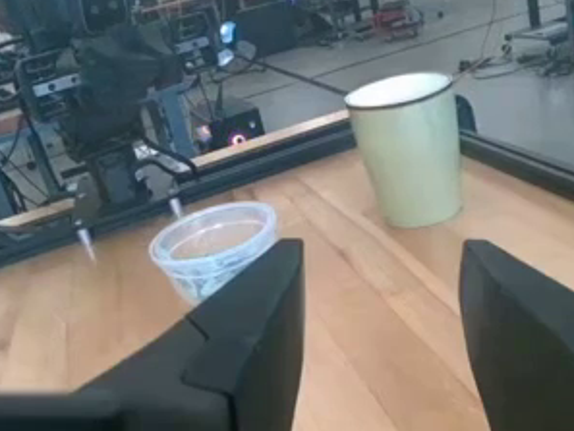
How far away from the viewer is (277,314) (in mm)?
77

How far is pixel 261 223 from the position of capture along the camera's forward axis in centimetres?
52.6

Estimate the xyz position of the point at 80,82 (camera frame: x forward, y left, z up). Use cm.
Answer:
(55.5, 18.0, 11.7)

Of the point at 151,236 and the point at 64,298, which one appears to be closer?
the point at 64,298

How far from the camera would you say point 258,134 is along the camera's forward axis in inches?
114.93

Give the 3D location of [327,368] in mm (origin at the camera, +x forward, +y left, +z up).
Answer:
(406, -26, -96)

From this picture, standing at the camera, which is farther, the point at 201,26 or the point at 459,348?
the point at 201,26

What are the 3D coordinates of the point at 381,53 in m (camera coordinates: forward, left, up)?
(4.312, -0.665, 1.136)

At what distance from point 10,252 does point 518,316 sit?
2.411 ft

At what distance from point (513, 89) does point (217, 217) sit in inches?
144.26

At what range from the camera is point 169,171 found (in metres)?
0.777

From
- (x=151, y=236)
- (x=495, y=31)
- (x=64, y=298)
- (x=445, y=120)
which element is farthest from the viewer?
(x=495, y=31)

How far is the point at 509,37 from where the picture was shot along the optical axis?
4.075m

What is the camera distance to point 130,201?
752mm

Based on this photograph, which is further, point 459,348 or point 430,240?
point 430,240

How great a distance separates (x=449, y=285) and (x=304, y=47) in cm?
419.4

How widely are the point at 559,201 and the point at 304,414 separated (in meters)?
0.295

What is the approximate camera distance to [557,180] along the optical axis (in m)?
0.533

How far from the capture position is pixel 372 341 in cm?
41.9

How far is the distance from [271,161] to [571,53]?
3524 millimetres

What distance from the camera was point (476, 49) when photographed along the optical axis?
13.526ft

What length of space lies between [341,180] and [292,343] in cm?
62.0

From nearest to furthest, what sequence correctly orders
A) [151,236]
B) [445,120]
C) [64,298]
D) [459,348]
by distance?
1. [459,348]
2. [445,120]
3. [64,298]
4. [151,236]
